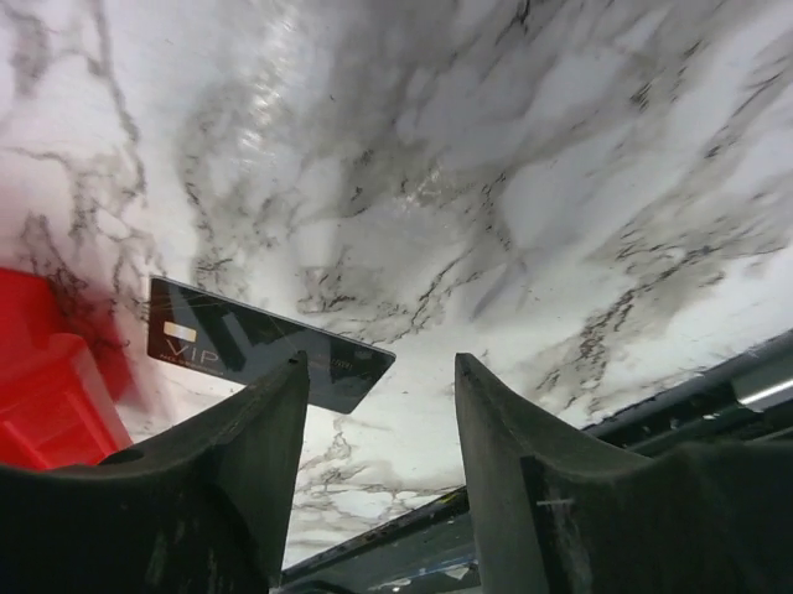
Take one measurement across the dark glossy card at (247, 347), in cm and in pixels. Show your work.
Real span ≈ 8.6 cm
Edge pixels: (150, 315), (371, 388)
Apparent span = √((371 - 150)² + (388 - 315)²) = 233 px
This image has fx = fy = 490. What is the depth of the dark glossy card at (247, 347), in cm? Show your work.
Depth = focal length × real span / apparent span = 490 × 8.6 / 233 = 18.1 cm
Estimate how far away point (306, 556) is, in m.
0.455
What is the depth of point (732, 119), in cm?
9.6
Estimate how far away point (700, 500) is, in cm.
3.3
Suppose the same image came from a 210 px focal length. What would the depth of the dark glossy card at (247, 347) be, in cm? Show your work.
Depth = focal length × real span / apparent span = 210 × 8.6 / 233 = 7.8 cm
